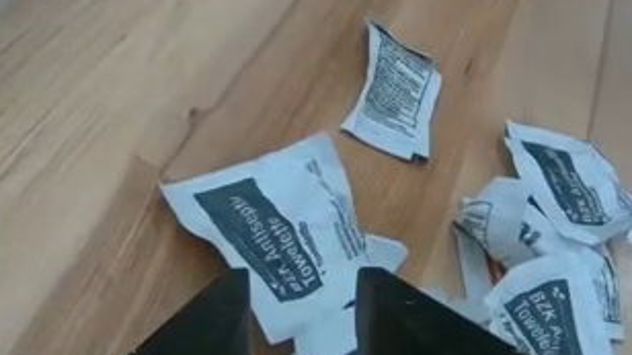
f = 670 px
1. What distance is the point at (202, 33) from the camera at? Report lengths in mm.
About 199 mm from the camera.
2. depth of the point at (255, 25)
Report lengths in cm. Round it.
About 21 cm.
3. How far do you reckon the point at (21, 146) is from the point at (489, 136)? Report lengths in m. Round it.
Just about 0.15 m.
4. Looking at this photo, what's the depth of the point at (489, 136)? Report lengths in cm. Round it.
Roughly 24 cm from the viewpoint.
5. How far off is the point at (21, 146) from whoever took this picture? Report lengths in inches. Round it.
6 in.
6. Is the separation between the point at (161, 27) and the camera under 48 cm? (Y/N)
Y
